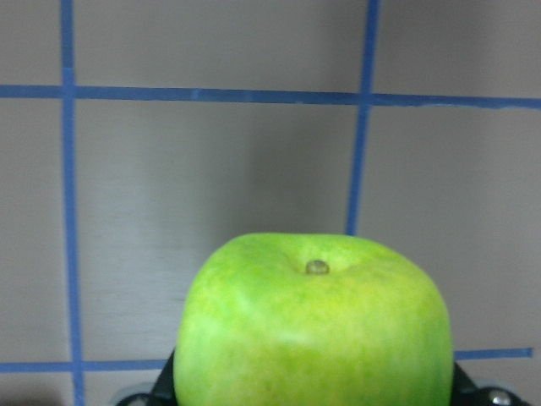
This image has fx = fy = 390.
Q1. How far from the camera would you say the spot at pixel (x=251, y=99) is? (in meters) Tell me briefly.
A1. Relative to the camera, the spot at pixel (x=251, y=99) sits at a depth of 0.317 m.

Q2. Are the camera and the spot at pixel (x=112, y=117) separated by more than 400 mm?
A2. nope

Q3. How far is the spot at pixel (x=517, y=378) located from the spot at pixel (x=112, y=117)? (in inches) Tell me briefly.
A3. The spot at pixel (x=517, y=378) and the spot at pixel (x=112, y=117) are 17.6 in apart.

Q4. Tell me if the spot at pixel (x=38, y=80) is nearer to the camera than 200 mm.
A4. nope

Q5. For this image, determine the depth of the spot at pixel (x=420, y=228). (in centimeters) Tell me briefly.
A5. From where the picture was taken, the spot at pixel (x=420, y=228) is about 35.0 cm away.

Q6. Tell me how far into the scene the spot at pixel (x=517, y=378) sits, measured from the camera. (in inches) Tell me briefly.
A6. In this image, the depth of the spot at pixel (x=517, y=378) is roughly 15.3 in.

